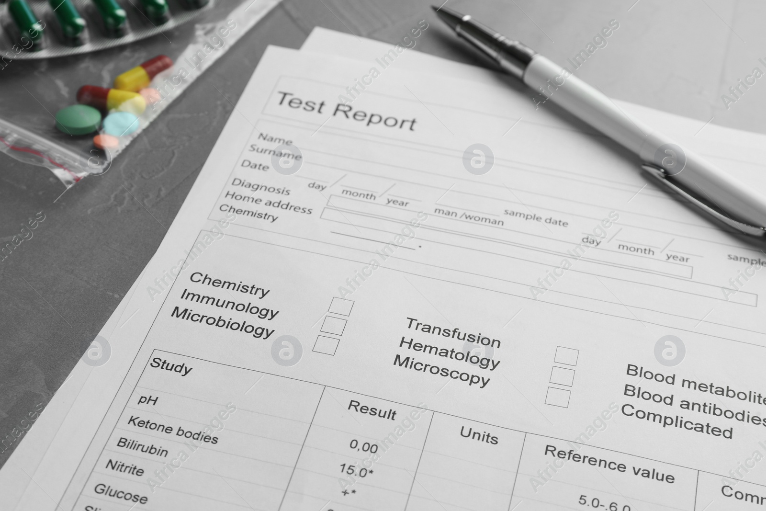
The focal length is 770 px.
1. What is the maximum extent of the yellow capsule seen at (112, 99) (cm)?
Roughly 2 cm
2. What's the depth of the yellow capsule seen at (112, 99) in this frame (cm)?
Roughly 20 cm
